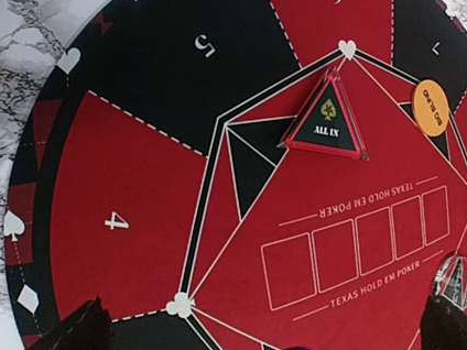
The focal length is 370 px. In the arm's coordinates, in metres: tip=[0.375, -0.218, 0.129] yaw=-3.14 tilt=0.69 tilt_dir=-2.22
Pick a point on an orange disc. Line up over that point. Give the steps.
Orange disc: at (432, 110)
Going straight down, the gripper lands at: (172, 246)
Offset right in the picture ≈ 0.221 m
Offset up in the picture ≈ 0.090 m
Picture right, in the arm's axes = (cos(yaw), sin(yaw)) = (cos(-3.14), sin(-3.14)) = (-1.000, -0.002)
Picture up, in the arm's axes = (-sin(yaw), cos(yaw)) = (0.002, -1.000)
Move = offset right × picture right + offset up × picture up = 0.221 × (-1.000, -0.002) + 0.090 × (0.002, -1.000) = (-0.221, -0.090) m
New position = tip + move = (0.375, -0.218) + (-0.221, -0.090) = (0.154, -0.308) m
Length of the move = √((-0.221)² + (-0.090)²) = 0.239 m
Lined up already (within 0.02 m)? 0.239 ≥ 0.02, so no
